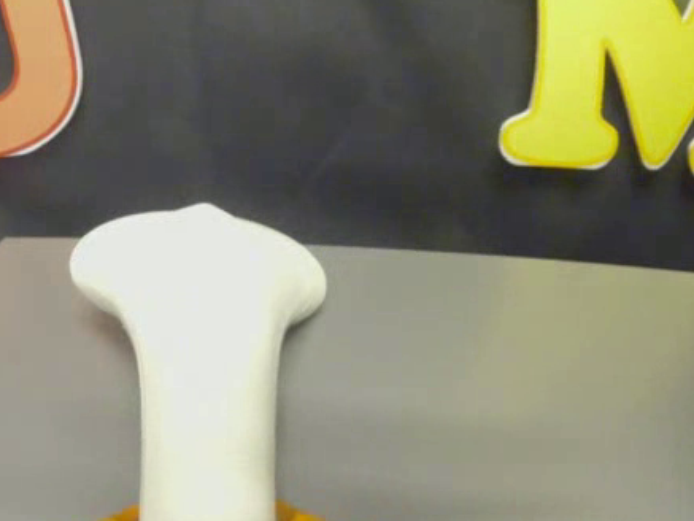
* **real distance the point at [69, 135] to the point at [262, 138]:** 168 millimeters.
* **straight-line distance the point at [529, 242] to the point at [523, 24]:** 228 millimeters.
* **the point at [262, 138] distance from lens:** 405 millimeters.
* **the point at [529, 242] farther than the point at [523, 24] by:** 109 millimeters.
